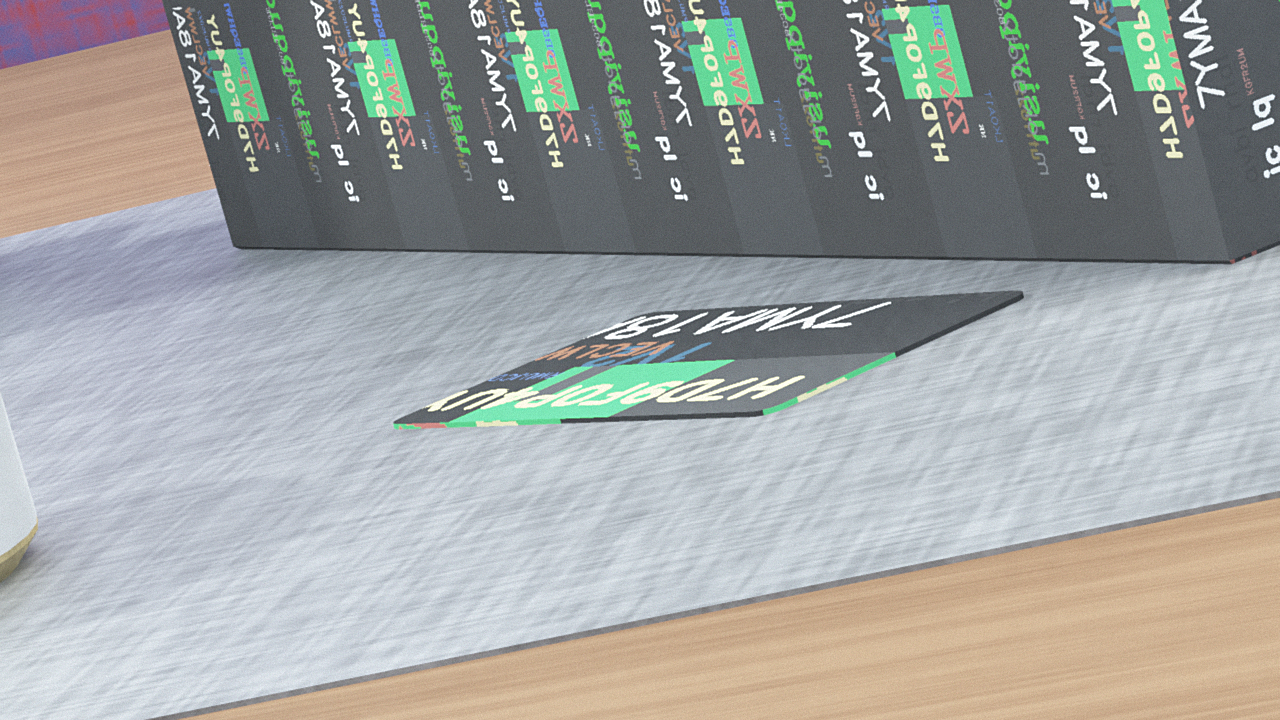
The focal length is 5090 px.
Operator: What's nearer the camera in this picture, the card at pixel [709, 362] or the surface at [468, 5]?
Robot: the card at pixel [709, 362]
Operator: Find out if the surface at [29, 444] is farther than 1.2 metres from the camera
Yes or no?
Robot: no
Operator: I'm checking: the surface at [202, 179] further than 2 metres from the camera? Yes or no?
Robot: no
